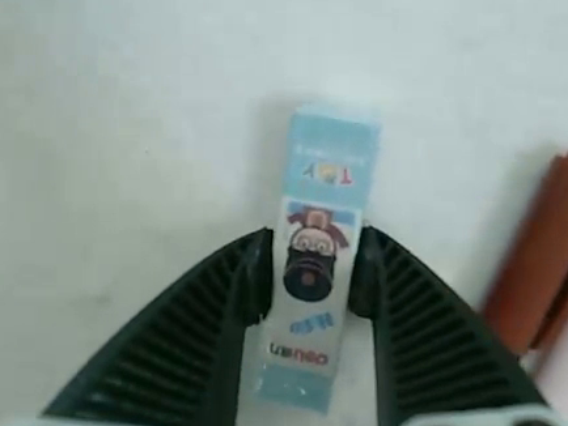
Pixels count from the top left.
### Find which of the eraser at [331, 147] and the spot at [119, 13] lies farther from the camera.
1. the eraser at [331, 147]
2. the spot at [119, 13]
2

### Find which of the spot at [347, 265] and the spot at [174, 258] lies farther from the camera.
1. the spot at [174, 258]
2. the spot at [347, 265]
1

### Find which of the spot at [172, 124] and the spot at [323, 180] lies farther from the camera.
1. the spot at [172, 124]
2. the spot at [323, 180]
1

